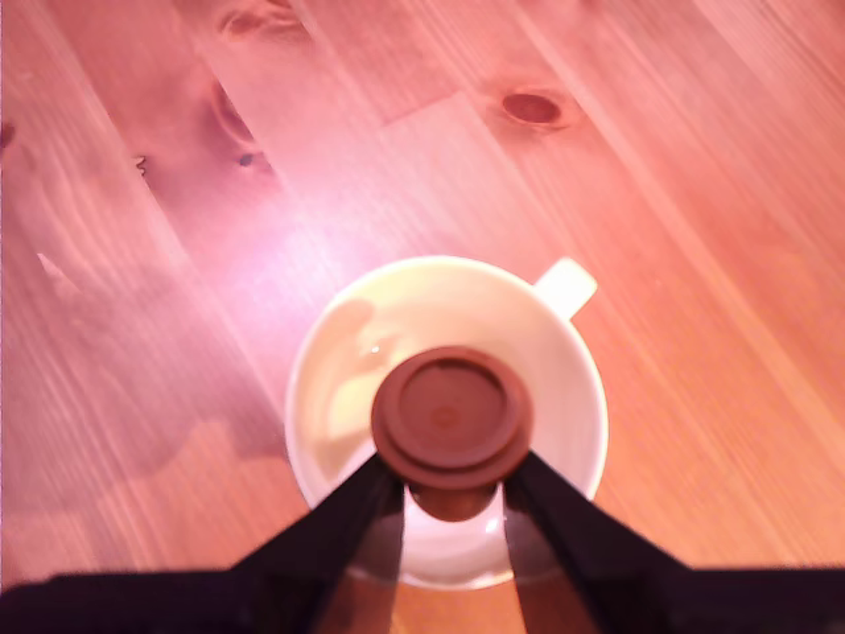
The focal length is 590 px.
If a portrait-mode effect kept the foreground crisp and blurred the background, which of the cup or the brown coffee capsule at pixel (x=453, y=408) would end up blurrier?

The cup.

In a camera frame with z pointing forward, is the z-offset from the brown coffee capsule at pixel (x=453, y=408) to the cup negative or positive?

Positive.

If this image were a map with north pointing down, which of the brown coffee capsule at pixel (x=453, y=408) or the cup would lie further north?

The brown coffee capsule.

